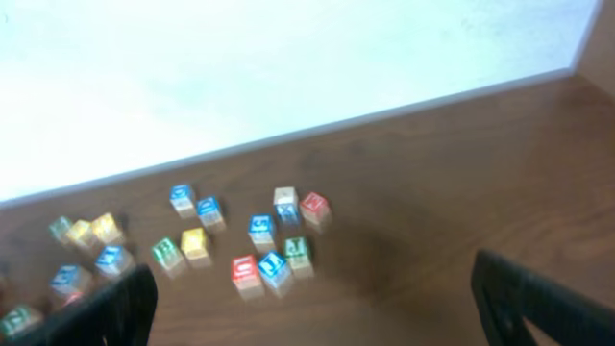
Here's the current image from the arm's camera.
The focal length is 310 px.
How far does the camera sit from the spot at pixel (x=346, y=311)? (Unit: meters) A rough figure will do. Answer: 0.37
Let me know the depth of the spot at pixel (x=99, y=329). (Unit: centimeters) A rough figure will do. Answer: 7
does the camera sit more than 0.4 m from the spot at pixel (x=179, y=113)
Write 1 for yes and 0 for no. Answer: 1
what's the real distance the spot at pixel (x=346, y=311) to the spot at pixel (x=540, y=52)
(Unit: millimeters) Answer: 589
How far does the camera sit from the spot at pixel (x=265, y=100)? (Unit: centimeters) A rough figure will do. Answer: 55
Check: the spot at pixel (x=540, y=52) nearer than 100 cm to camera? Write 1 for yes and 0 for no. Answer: 1
